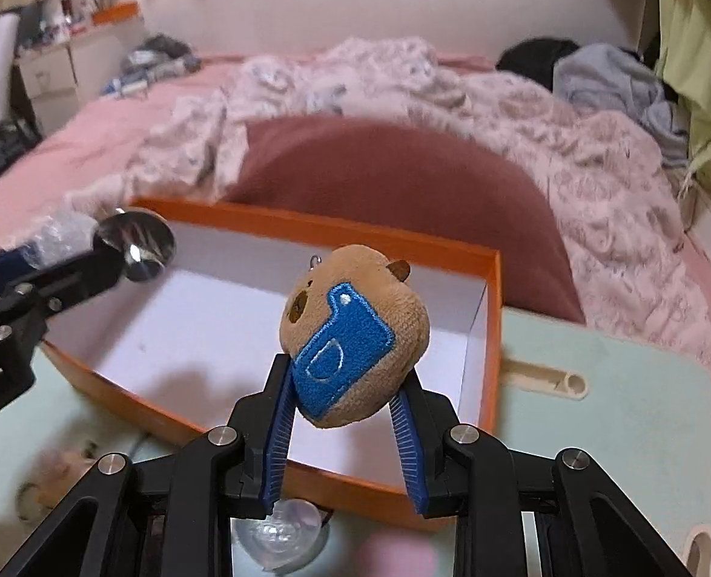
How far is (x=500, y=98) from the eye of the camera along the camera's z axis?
69.9cm

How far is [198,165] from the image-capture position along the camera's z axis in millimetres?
499

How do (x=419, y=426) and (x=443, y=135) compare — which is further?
(x=443, y=135)

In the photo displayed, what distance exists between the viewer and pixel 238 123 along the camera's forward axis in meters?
0.567

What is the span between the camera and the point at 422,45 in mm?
736

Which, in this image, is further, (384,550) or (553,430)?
(553,430)

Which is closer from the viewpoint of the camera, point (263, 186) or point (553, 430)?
point (553, 430)

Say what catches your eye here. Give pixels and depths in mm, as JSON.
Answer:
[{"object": "table", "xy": [615, 432], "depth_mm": 166}]

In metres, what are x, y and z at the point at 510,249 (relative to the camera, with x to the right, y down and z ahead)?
(0.105, -0.025, 0.235)

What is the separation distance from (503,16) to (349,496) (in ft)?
3.943

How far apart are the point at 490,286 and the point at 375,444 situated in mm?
104

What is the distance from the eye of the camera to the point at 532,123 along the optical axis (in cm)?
58.6

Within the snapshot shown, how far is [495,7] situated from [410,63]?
49.1 centimetres

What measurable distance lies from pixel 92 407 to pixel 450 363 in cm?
22.3

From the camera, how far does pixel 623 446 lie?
0.518 feet

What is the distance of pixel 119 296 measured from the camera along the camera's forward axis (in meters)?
0.229

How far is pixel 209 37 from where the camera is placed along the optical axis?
3.664 feet

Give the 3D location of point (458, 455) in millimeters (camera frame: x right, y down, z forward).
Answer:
(23, 37, 73)
